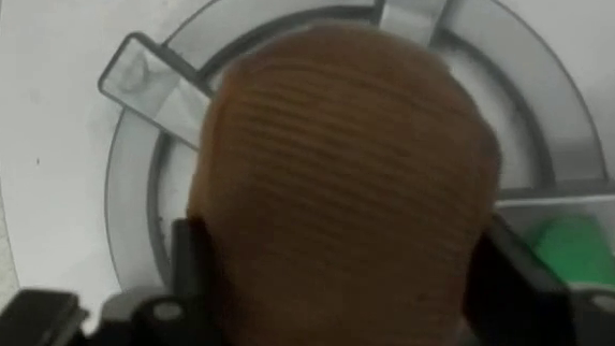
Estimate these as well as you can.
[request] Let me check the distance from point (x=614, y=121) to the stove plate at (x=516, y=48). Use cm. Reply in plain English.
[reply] The estimated distance from the stove plate at (x=516, y=48) to point (x=614, y=121) is 3.5 centimetres.
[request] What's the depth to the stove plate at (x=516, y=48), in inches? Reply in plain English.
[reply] The stove plate at (x=516, y=48) lies at roughly 8.0 inches from the camera.
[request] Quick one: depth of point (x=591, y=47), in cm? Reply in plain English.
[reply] The z-distance from the camera to point (x=591, y=47) is 21.5 centimetres.
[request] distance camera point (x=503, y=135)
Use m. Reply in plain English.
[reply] Point (x=503, y=135) is at a depth of 0.209 metres.
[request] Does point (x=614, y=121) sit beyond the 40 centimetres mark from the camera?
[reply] Nope.
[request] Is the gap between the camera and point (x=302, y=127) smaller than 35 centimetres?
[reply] Yep.
